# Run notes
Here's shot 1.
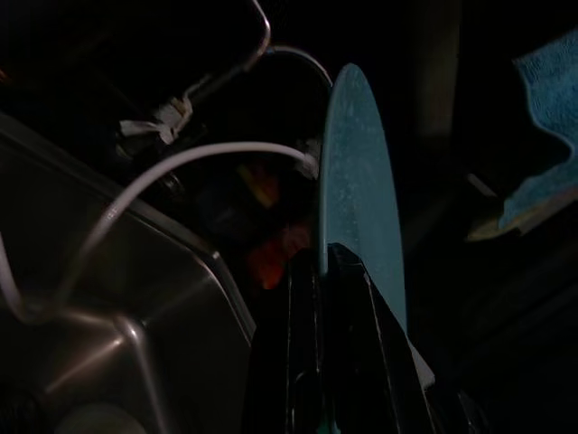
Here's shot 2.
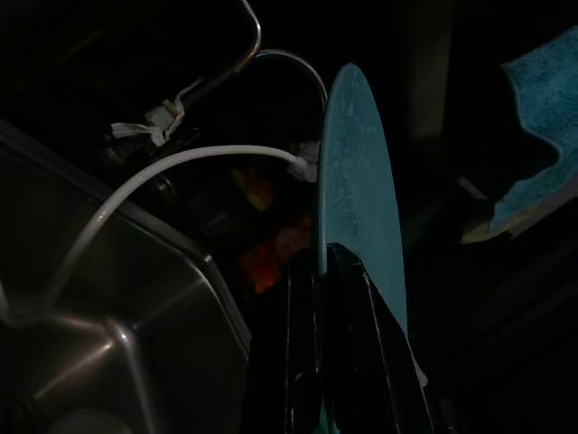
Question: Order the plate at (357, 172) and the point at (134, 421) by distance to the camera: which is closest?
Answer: plate at (357, 172)

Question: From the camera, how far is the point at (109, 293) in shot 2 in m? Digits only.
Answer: 0.520

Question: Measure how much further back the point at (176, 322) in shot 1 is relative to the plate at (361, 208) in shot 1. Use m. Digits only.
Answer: 0.369

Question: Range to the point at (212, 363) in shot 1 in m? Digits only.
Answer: 0.547

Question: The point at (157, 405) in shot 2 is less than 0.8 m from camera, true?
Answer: yes

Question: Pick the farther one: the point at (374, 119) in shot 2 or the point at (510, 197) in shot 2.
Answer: point at (510, 197) in shot 2

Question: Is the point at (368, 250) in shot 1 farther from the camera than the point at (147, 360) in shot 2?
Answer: no

